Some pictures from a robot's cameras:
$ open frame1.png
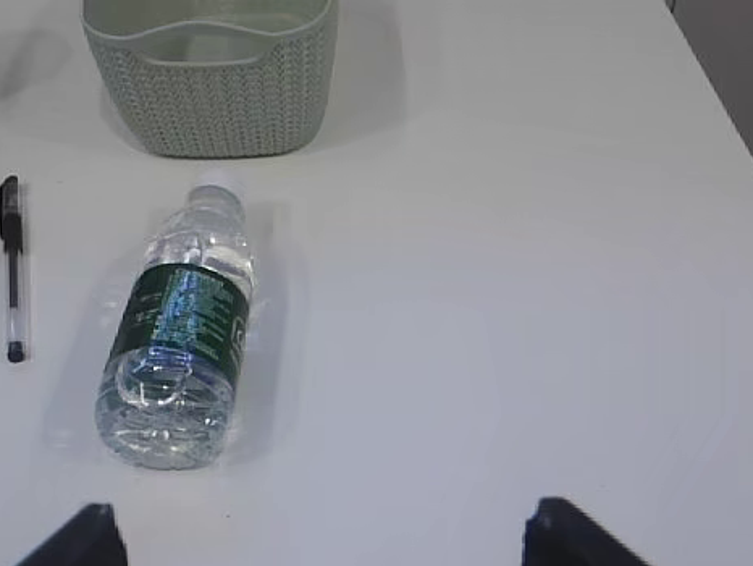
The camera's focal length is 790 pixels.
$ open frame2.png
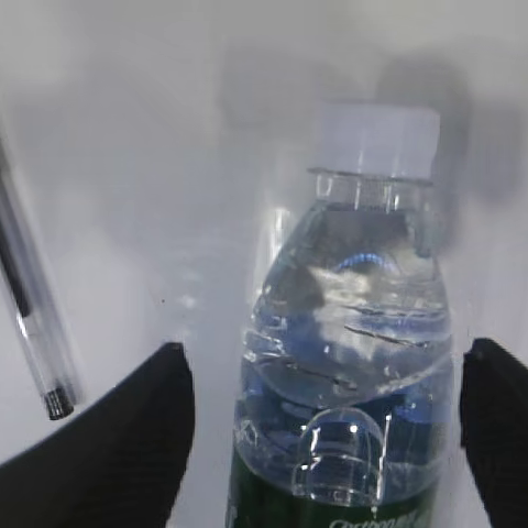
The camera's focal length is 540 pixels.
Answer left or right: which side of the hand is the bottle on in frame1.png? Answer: Left.
